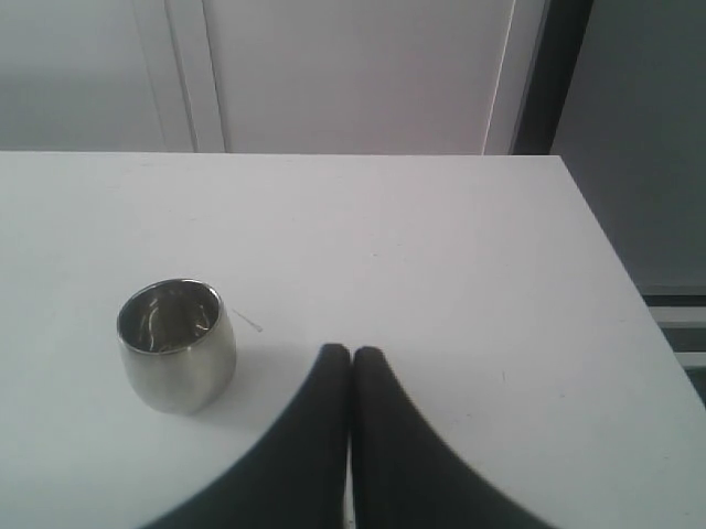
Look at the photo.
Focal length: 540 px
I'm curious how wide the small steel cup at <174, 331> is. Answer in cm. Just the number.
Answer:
7.2
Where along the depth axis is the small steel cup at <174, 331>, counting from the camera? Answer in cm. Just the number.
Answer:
40.6
